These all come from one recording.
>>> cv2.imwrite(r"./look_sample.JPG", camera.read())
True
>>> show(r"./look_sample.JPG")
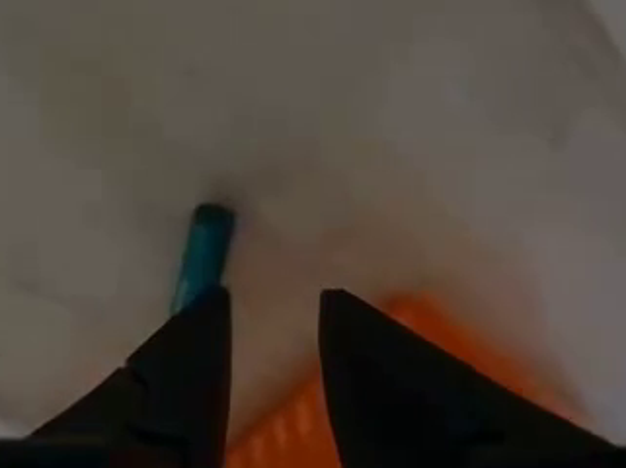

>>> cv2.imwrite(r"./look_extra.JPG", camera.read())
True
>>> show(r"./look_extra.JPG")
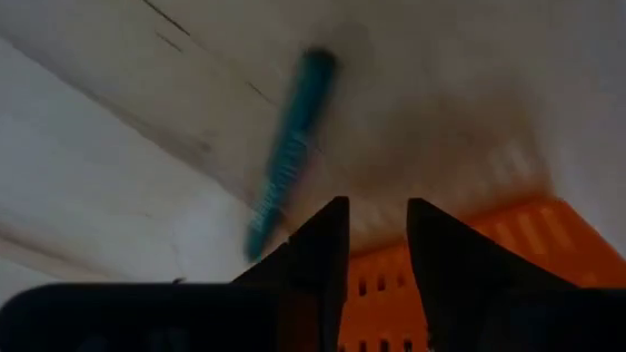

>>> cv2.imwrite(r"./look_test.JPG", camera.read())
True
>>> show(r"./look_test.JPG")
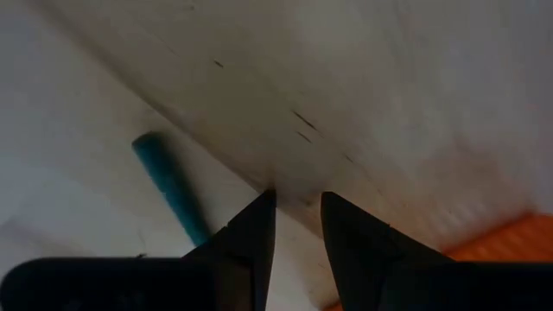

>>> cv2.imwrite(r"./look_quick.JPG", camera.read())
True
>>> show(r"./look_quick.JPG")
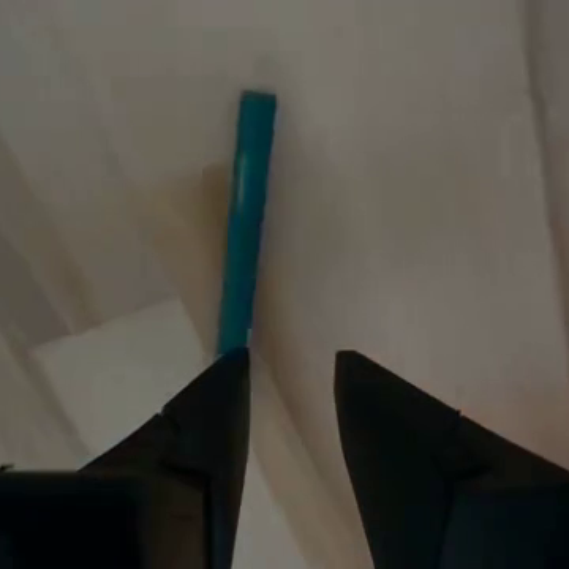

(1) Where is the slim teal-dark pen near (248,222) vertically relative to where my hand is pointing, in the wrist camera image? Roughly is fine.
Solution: 3 cm up
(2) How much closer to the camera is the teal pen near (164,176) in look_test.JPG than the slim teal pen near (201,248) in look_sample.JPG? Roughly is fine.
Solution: 2 cm
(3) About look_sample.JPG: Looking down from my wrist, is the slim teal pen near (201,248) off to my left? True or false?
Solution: True
